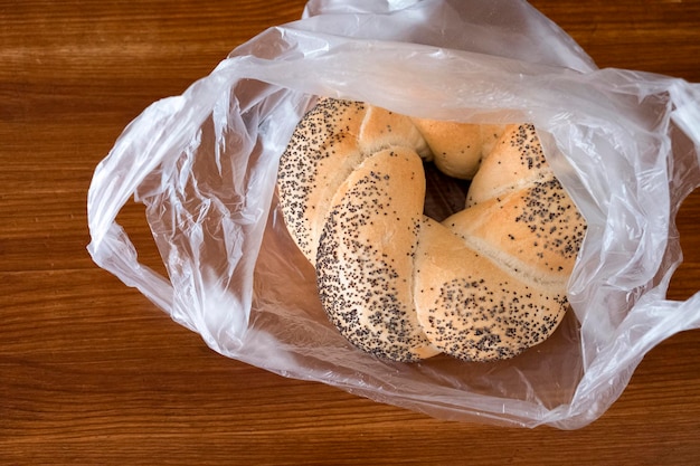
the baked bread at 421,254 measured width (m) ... 0.15
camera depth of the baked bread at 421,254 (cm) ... 53
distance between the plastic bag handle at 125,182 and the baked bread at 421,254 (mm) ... 142
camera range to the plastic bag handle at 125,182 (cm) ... 53
